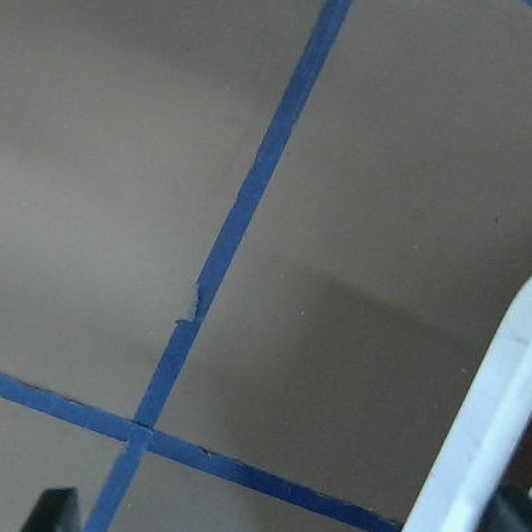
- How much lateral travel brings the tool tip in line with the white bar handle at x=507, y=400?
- Right 0.052 meters.
